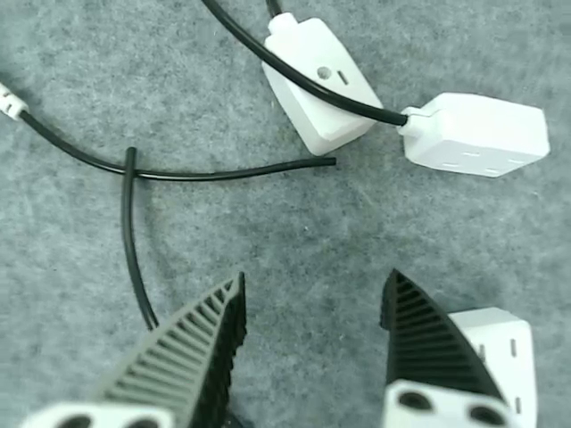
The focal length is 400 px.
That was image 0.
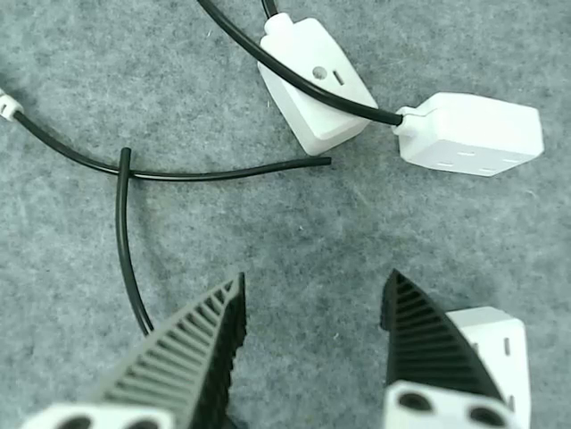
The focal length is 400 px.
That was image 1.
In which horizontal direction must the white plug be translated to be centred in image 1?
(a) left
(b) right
a
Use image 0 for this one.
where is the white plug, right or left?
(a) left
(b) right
b
